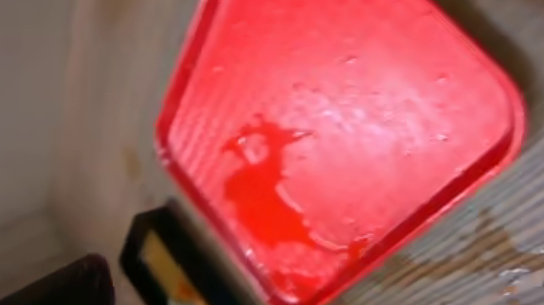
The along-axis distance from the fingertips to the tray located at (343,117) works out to 11.6 inches.
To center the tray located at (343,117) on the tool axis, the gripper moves 0.2 inches right and 4.1 inches down.
